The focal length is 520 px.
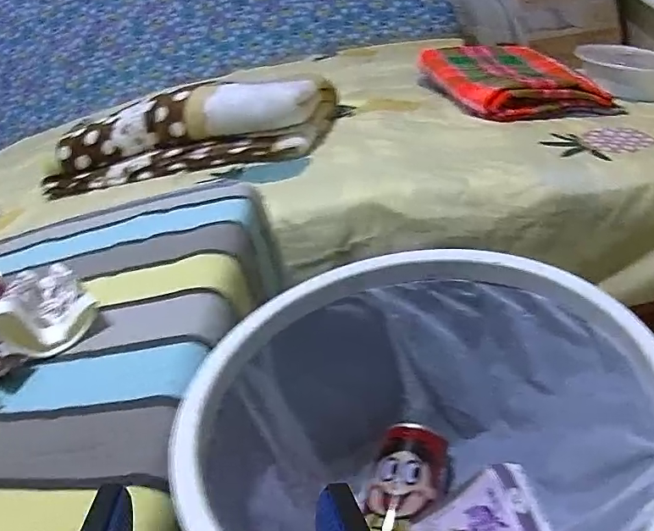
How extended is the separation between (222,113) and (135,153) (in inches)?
7.11

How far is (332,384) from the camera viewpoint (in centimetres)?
32.9

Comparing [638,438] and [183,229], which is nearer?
[638,438]

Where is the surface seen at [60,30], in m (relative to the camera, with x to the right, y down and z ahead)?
(-0.730, -0.742, 1.305)

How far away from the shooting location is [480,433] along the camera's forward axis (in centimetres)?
33.8

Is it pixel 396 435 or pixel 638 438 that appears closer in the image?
pixel 638 438

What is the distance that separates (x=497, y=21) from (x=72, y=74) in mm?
1179

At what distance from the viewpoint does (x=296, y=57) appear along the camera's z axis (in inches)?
56.33

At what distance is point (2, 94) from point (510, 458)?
1.677 metres

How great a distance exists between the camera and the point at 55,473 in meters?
0.217

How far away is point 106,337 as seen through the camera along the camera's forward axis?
0.315m

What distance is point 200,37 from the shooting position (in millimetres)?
1376

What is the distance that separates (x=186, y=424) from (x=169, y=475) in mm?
25

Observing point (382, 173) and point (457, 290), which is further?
point (382, 173)

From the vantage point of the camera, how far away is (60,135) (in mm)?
1328

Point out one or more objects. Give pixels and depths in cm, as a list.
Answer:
- purple carton [481,524]: 25.3 cm
- cartoon can [410,473]: 31.6 cm

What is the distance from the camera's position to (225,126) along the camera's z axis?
2.571 feet

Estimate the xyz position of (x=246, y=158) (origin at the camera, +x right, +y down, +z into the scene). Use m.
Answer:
(-0.117, -0.164, 0.780)
